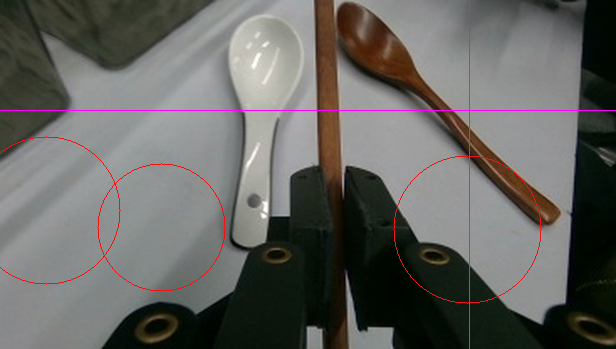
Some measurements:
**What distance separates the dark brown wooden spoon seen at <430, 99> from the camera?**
roughly 22.2 centimeters

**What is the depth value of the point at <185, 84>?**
roughly 20.1 centimeters

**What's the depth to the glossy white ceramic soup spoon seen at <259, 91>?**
roughly 19.3 centimeters

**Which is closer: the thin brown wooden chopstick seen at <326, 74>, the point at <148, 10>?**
the thin brown wooden chopstick seen at <326, 74>

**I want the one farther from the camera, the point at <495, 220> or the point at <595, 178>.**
the point at <595, 178>

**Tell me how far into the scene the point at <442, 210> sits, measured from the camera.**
roughly 19.5 centimeters

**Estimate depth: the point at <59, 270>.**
roughly 13.9 centimeters

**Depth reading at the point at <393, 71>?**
roughly 22.8 centimeters

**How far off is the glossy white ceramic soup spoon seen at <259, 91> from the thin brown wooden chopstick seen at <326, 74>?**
roughly 8.3 centimeters

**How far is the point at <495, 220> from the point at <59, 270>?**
roughly 20.8 centimeters

